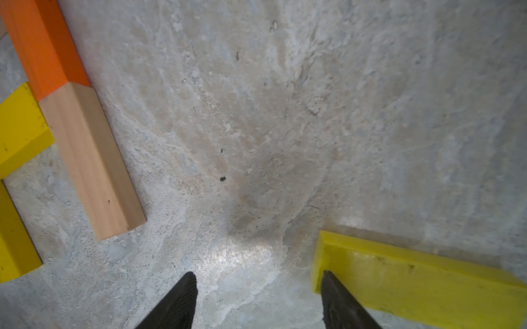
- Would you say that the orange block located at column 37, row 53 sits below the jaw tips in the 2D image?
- no
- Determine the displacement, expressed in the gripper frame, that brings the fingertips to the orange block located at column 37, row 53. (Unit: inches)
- left by 5.1 in, up by 3.9 in, forward by 2.5 in
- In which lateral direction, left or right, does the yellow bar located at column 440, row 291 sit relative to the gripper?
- right
